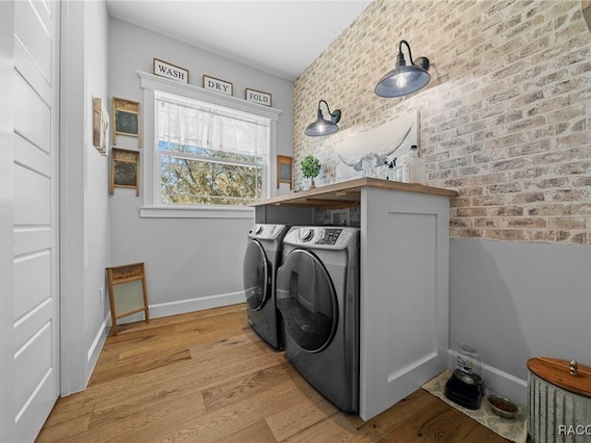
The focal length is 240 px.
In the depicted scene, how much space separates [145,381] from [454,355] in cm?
190

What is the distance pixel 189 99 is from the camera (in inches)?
105

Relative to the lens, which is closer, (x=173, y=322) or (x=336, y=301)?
(x=336, y=301)

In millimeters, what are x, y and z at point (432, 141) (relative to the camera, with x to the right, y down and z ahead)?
(961, -556, 1671)

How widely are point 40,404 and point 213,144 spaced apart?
244 cm

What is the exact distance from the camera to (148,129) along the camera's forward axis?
2495 mm

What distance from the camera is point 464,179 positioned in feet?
4.86

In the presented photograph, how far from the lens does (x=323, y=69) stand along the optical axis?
2837 mm

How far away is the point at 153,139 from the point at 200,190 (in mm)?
668

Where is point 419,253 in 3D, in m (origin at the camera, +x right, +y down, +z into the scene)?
(0.71, 0.18, 1.37)

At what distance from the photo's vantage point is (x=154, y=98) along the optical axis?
99.1 inches

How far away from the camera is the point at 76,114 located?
1.39 m

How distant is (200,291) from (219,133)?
181cm

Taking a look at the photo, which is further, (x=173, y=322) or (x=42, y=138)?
(x=173, y=322)

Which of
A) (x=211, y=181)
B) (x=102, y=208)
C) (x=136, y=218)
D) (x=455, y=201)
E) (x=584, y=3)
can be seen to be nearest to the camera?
(x=584, y=3)

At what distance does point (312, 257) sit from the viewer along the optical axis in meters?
1.31

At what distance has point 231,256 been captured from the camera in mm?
2875

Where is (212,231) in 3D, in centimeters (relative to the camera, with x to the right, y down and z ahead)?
(-93, 11, 278)

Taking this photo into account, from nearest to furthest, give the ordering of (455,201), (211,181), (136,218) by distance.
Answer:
(455,201)
(136,218)
(211,181)

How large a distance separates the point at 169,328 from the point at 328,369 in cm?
163

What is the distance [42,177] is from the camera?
1.16m

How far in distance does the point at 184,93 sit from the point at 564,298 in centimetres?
335

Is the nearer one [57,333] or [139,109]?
[57,333]
